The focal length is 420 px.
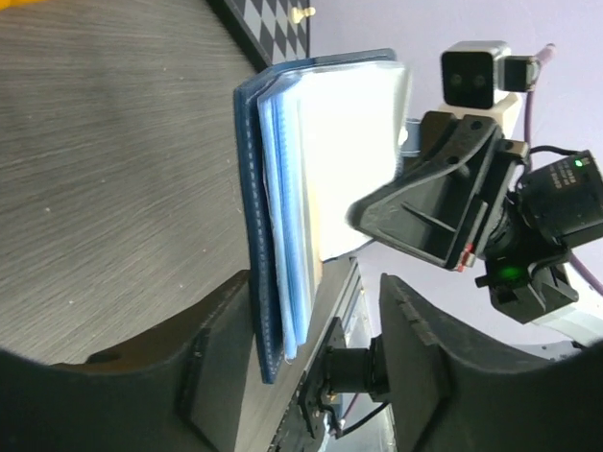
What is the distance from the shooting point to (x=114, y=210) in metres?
0.28

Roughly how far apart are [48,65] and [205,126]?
6.19 inches

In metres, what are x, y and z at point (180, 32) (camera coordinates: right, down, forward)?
(-0.106, -0.170, 0.367)

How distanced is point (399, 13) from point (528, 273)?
1.731 feet

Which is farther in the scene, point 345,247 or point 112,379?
point 345,247

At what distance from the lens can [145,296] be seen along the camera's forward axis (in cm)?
29.4

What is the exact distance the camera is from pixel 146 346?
0.263ft

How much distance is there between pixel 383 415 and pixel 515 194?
585 mm

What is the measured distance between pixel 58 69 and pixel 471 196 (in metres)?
0.26

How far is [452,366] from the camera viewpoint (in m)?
0.06

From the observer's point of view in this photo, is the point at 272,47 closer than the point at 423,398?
No

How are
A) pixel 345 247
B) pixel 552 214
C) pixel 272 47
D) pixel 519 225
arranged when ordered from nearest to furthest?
pixel 345 247 < pixel 552 214 < pixel 519 225 < pixel 272 47

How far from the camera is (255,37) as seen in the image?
1.526ft

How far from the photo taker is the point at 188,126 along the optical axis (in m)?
0.36

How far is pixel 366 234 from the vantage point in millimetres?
220

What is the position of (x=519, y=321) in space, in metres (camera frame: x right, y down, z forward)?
(0.198, 0.086, 0.362)

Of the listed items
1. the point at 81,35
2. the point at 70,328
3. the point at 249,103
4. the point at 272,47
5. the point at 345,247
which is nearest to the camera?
the point at 249,103

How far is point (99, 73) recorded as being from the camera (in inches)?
10.86

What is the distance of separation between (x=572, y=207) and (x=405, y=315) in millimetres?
261

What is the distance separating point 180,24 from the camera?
37.0 centimetres

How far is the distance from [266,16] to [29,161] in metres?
0.36

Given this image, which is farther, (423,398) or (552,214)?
(552,214)

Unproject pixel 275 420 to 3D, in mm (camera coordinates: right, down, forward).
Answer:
(-28, 212, 451)
